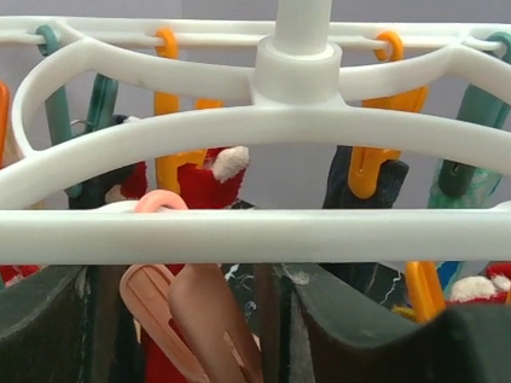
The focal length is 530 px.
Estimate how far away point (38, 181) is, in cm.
11.9
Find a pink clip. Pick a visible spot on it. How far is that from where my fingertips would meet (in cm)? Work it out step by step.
Where the fingertips would meet: pixel (187, 234), depth ≈ 14.9 cm
Pink clip: pixel (183, 306), depth ≈ 13.0 cm
Ahead = object depth - fingertip depth = 13.0 - 14.9 = -1.9 cm
Right of the fingertips ≈ 0.0 cm
Down from the fingertips ≈ 1.6 cm
Straight-line distance = √(ahead² + right² + down²) = √((-1.9)² + 0.0² + 1.6²) = 2.5 cm
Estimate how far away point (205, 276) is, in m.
0.131
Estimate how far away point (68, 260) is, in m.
0.104
